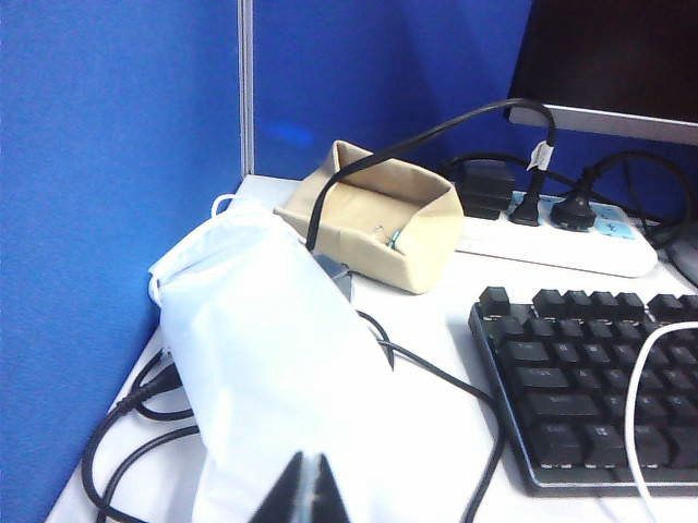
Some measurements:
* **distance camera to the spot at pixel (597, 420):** 26.4 cm
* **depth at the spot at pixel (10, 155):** 17.7 cm
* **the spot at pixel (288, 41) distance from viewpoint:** 49.2 cm
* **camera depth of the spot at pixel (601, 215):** 48.7 cm
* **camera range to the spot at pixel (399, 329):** 35.8 cm
